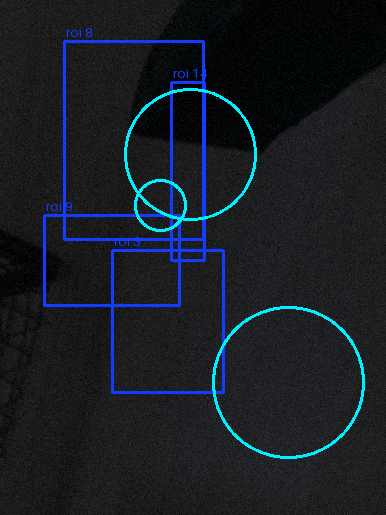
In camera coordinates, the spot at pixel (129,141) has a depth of nineteen centimetres.
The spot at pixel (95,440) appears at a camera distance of twenty centimetres.
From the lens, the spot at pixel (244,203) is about seventeen centimetres away.
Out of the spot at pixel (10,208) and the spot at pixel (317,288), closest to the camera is the spot at pixel (317,288).
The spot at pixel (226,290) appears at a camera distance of eighteen centimetres.
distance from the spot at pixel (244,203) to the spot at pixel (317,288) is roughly three centimetres
